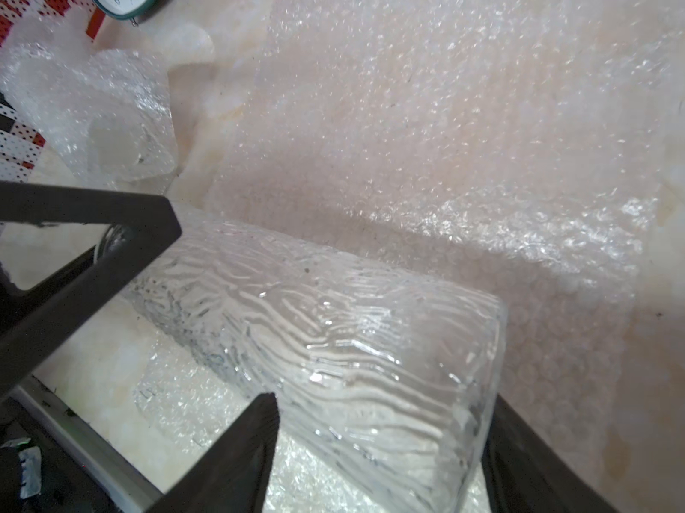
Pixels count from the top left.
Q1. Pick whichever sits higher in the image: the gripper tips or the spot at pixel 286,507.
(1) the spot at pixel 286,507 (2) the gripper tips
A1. 2

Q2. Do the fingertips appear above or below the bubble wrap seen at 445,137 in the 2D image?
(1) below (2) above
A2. 1

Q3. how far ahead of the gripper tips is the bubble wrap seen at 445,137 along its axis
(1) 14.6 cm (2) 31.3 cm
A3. 1

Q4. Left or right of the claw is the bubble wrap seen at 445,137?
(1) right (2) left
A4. 1

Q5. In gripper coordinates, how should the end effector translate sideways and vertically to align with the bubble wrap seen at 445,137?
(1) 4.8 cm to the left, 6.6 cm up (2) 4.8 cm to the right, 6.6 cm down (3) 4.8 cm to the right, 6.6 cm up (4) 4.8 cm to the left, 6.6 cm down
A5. 3

